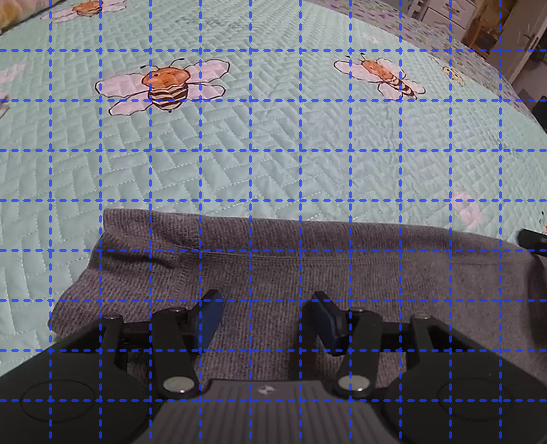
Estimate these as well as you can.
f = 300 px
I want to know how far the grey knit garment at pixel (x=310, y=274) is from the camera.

0.160 metres

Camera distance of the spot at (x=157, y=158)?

0.205 metres

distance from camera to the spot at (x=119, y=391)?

0.052 metres

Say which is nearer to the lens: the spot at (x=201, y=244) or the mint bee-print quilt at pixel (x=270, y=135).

the spot at (x=201, y=244)

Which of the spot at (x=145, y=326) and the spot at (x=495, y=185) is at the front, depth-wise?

the spot at (x=145, y=326)

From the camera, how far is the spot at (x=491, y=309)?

0.176 metres

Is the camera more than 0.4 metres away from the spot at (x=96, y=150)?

no

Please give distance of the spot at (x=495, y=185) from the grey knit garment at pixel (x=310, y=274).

0.330 metres

